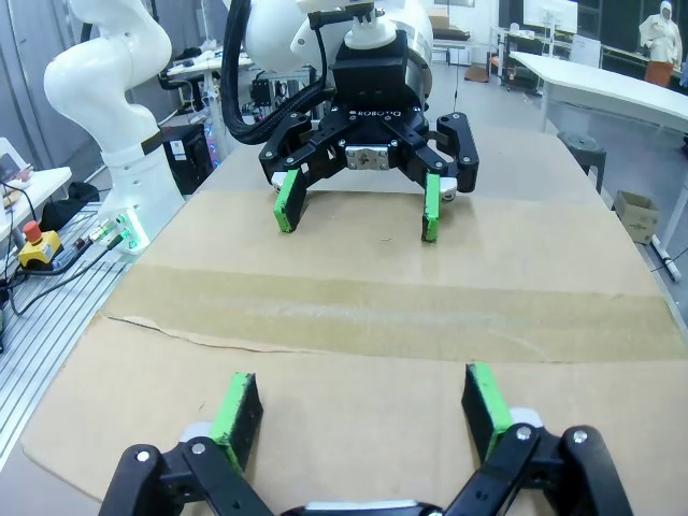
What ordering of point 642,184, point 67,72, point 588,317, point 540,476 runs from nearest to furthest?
point 540,476 < point 588,317 < point 67,72 < point 642,184

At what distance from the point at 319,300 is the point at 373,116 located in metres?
0.142

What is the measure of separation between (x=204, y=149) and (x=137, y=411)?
7.012ft

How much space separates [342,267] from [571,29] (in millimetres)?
5387

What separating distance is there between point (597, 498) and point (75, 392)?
8.81 inches

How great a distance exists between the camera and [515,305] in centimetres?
19.5

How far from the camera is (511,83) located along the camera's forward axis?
414.8 cm

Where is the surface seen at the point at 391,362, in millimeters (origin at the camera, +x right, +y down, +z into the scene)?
(22, 44, 173)

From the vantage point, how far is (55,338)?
49.8cm

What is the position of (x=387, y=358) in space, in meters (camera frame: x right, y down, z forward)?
(0.020, 0.042, 0.175)

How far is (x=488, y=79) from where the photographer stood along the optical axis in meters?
4.221

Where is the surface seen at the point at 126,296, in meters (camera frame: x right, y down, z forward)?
(-0.137, 0.018, 0.218)

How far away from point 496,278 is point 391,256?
2.49 inches

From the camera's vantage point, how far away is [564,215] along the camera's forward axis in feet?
0.846

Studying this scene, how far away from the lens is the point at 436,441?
138mm

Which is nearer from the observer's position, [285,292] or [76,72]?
[285,292]

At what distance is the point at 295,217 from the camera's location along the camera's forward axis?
255mm

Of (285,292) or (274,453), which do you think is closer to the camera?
(274,453)

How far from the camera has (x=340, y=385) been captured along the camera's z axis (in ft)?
0.544

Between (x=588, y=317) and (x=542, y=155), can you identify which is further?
(x=542, y=155)

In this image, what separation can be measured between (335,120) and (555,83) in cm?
122.4

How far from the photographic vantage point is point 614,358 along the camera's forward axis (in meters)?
0.158

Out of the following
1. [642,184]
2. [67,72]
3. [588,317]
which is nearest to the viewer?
[588,317]
